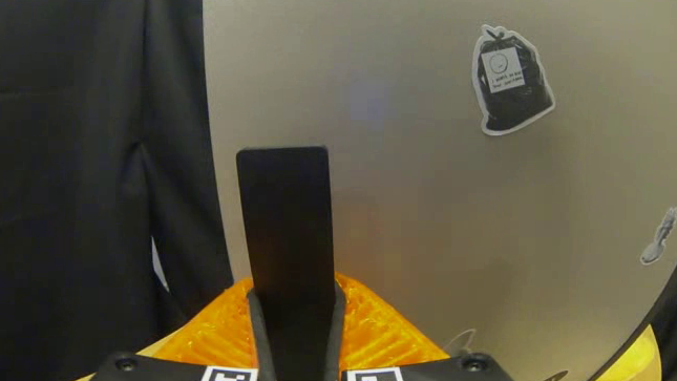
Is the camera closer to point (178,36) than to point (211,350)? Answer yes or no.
No.
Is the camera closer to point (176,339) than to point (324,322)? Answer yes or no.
Yes.
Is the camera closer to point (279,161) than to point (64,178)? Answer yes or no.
Yes.
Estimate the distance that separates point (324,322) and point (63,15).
~71.6 cm.
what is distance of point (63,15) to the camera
~38.4 cm.
